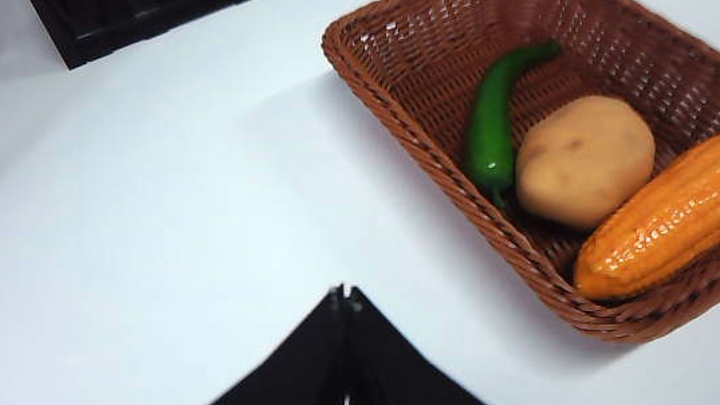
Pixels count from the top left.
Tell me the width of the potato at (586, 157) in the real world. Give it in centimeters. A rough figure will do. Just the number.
8
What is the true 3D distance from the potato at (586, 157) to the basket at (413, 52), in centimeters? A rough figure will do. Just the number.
17
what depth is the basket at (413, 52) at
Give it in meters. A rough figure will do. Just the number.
0.46
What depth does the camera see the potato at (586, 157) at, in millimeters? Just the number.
332
